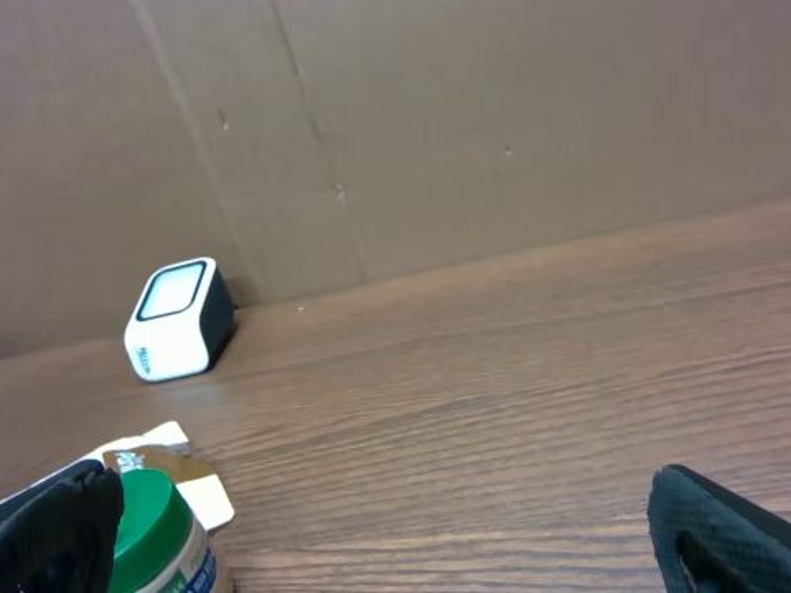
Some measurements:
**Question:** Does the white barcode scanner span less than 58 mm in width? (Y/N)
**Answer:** N

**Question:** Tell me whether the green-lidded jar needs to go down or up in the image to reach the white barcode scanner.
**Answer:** up

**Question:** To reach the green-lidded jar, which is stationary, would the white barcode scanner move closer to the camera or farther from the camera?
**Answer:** closer

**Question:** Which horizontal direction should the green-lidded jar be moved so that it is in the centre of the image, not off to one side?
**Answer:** right

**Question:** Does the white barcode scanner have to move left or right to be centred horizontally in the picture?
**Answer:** right

